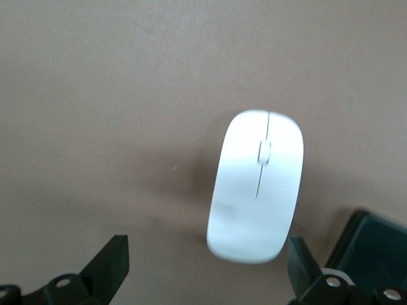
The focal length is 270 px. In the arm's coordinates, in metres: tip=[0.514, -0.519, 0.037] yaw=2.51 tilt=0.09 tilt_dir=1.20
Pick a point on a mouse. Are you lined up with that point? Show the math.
Mouse: at (257, 187)
Where the gripper would land: (210, 225)
Gap right in the picture: about 0.032 m
Gap up in the picture: about 0.028 m
Picture right, in the arm's axes = (cos(yaw), sin(yaw)) = (cos(2.51), sin(2.51)) = (-0.807, 0.590)
Picture up, in the arm's axes = (-sin(yaw), cos(yaw)) = (-0.590, -0.807)
Move = gap right * picture right + gap up * picture up = 0.032 * (-0.807, 0.590) + 0.028 * (-0.590, -0.807) = (-0.042, -0.004) m
Target = tip + move = (0.514, -0.519) + (-0.042, -0.004) = (0.472, -0.523) m
Distance to move = sqrt((-0.042)^2 + (-0.004)^2) = 0.042 m
Lined up (within 0.02 m)? 0.042 >= 0.02, so no
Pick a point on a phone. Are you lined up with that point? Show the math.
Phone: at (383, 256)
Where the gripper would land: (210, 225)
Gap right in the picture: about 0.129 m
Gap up in the picture: about -0.032 m
Picture right, in the arm's axes = (cos(yaw), sin(yaw)) = (cos(2.51), sin(2.51)) = (-0.807, 0.590)
Picture up, in the arm's axes = (-sin(yaw), cos(yaw)) = (-0.590, -0.807)
Move = gap right * picture right + gap up * picture up = 0.129 * (-0.807, 0.590) + (-0.032) * (-0.590, -0.807) = (-0.085, 0.102) m
Target = tip + move = (0.514, -0.519) + (-0.085, 0.102) = (0.429, -0.417) m
Distance to move = sqrt((-0.085)^2 + 0.102^2) = 0.133 m
Lined up (within 0.02 m)? 0.133 >= 0.02, so no
